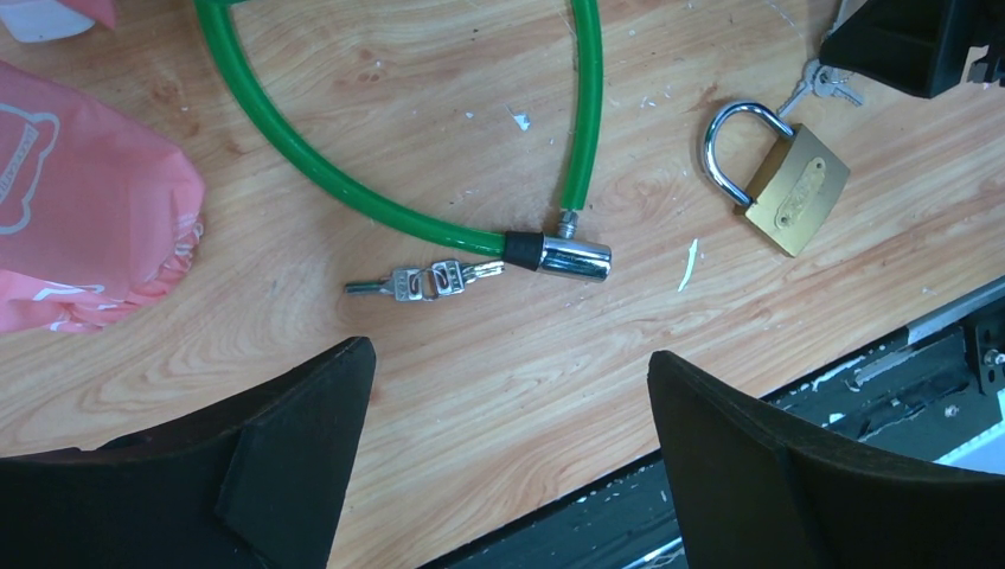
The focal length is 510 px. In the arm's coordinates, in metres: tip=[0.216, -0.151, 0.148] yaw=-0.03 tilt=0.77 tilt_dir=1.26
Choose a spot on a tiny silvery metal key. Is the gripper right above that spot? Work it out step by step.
Tiny silvery metal key: pixel (416, 285)
Going straight down, the gripper lands at: (448, 290)
Offset right in the picture: about -0.017 m
Offset up in the picture: about 0.003 m
Picture right, in the arm's axes = (cos(yaw), sin(yaw)) = (cos(-0.03), sin(-0.03)) = (1.000, -0.030)
Picture up, in the arm's axes = (-sin(yaw), cos(yaw)) = (0.030, 1.000)
Move = offset right * picture right + offset up * picture up = -0.017 * (1.000, -0.030) + 0.003 * (0.030, 1.000) = (-0.017, 0.004) m
Goal = tip + move = (0.216, -0.151) + (-0.017, 0.004) = (0.199, -0.147) m
Length of the move = sqrt((-0.017)^2 + 0.004^2) = 0.017 m
Lined up (within 0.02 m)? 0.017 < 0.02, so yes
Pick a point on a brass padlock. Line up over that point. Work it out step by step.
Brass padlock: pixel (786, 202)
Going straight down, the gripper lands at: (448, 290)
Offset right in the picture: about 0.204 m
Offset up in the picture: about 0.052 m
Picture right, in the arm's axes = (cos(yaw), sin(yaw)) = (cos(-0.03), sin(-0.03)) = (1.000, -0.030)
Picture up, in the arm's axes = (-sin(yaw), cos(yaw)) = (0.030, 1.000)
Move = offset right * picture right + offset up * picture up = 0.204 * (1.000, -0.030) + 0.052 * (0.030, 1.000) = (0.206, 0.046) m
Goal = tip + move = (0.216, -0.151) + (0.206, 0.046) = (0.422, -0.105) m
Length of the move = sqrt(0.206^2 + 0.046^2) = 0.211 m
Lined up before the move (within 0.02 m)? 0.211 >= 0.02, so no
